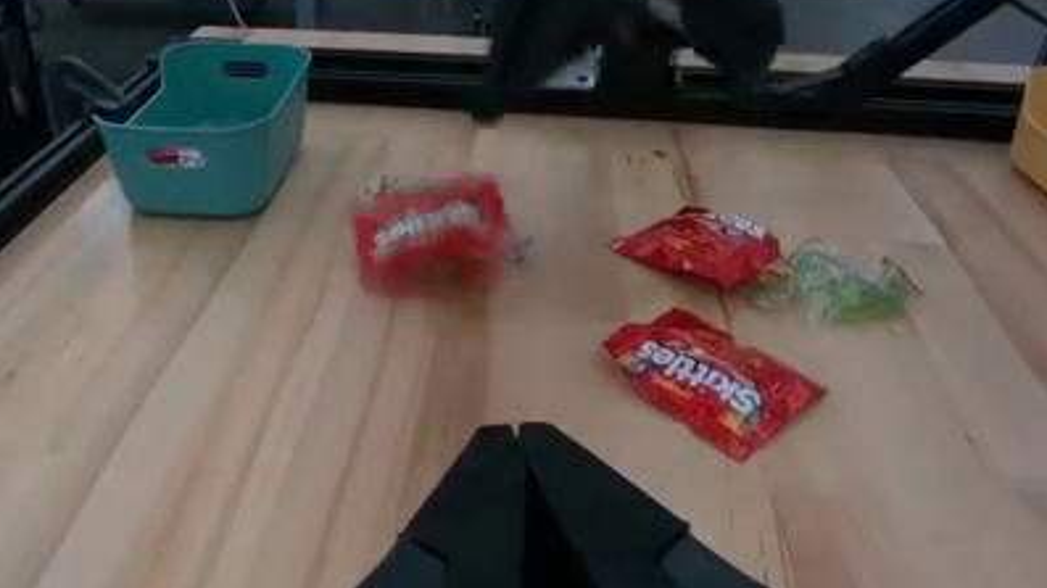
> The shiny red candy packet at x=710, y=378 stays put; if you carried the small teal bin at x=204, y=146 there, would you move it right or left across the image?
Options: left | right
right
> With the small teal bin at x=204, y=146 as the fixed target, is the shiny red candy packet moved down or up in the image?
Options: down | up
up
